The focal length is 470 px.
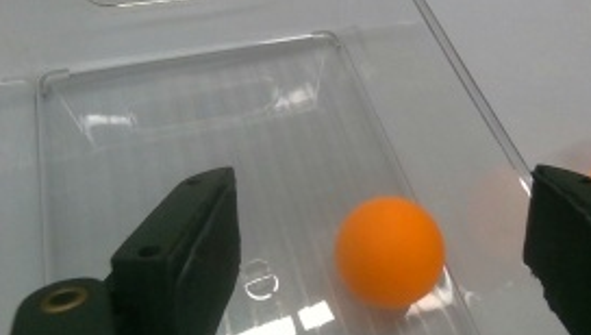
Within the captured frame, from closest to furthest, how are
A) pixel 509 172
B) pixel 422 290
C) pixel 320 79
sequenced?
pixel 422 290 → pixel 509 172 → pixel 320 79

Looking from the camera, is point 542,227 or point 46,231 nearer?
point 542,227

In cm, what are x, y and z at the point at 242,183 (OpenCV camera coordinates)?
(-2.3, 0.7, 21.1)

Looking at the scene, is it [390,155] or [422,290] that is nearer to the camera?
[422,290]

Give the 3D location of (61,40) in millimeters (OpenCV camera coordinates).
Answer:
(-117, -64, 247)

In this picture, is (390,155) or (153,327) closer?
(153,327)

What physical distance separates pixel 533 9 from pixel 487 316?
0.200 metres

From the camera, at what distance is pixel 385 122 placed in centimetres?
23.3

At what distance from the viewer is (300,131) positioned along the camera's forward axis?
22.7 centimetres

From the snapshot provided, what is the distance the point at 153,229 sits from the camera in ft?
0.256

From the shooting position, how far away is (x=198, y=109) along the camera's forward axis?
9.06 inches

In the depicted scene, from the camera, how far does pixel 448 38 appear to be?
265mm

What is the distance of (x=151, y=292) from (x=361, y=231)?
4.14 inches

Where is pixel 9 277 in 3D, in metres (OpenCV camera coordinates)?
(-0.107, 0.041, 0.187)

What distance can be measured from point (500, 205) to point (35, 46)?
0.784 feet

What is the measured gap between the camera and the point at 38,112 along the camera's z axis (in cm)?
22.5

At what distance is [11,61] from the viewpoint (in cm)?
23.8

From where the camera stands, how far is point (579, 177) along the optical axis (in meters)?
0.088

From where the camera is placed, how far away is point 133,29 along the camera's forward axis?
0.833 feet

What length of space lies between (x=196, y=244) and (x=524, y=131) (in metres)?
0.210

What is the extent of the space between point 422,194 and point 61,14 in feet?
0.677

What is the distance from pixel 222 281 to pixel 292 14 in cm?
20.7

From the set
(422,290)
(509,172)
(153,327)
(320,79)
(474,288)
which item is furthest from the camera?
(320,79)
